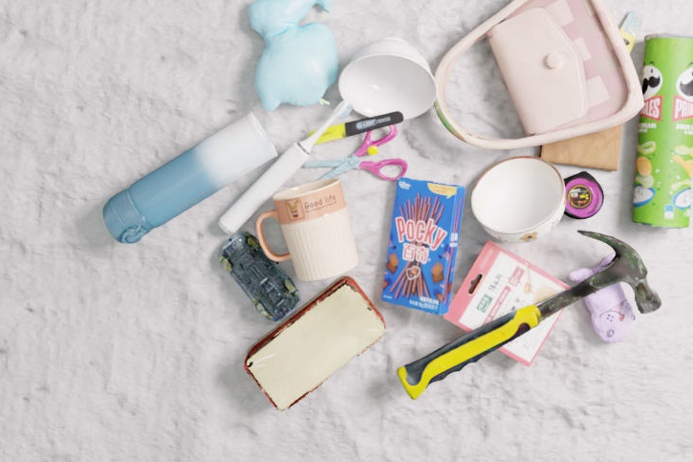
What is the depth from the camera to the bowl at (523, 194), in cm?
106.7
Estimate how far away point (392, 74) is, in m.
1.03
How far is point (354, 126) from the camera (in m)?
1.07
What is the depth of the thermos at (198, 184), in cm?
106.5
